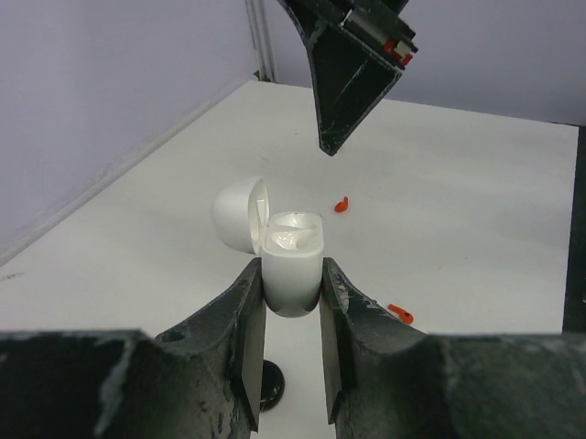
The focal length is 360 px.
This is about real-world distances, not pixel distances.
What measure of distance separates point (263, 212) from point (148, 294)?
387 millimetres

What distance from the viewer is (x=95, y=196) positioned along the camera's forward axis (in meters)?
0.62

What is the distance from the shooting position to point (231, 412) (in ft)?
0.21

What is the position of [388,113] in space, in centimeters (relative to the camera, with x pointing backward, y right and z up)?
(-70.1, 17.7, 20.6)

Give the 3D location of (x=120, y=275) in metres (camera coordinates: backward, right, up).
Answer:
(-0.485, -0.243, -0.078)

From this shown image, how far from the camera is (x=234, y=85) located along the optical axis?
0.86 meters

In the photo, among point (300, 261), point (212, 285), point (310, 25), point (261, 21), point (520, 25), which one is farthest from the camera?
point (261, 21)

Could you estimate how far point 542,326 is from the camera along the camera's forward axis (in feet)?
1.21

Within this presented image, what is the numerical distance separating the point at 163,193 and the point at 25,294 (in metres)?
0.24

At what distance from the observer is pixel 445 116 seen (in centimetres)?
67.0

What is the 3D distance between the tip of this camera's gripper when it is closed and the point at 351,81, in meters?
0.16

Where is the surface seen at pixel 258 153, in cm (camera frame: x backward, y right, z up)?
(-65.6, -7.3, 12.0)

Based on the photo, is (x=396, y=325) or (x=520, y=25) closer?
(x=396, y=325)

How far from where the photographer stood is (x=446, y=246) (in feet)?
1.50

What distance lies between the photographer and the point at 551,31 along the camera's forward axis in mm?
595

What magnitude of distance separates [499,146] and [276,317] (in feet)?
1.52

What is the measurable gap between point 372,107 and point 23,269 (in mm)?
545

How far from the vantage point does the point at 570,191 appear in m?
0.50

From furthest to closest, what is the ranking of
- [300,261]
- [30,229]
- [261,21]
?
[261,21] → [30,229] → [300,261]

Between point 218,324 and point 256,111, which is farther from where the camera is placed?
point 256,111

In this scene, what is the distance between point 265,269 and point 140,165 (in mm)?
638

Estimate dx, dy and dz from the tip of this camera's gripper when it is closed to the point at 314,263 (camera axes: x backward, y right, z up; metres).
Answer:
(0.037, 0.007, 0.005)

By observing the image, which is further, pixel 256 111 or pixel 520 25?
pixel 256 111

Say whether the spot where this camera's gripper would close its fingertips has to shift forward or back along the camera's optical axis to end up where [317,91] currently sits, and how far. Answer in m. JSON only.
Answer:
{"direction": "forward", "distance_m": 0.108}

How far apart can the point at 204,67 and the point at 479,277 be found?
0.68 m

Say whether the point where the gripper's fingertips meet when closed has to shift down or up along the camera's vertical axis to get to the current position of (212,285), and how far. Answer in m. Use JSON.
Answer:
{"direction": "down", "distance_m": 0.066}

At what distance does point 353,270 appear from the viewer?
0.45 m
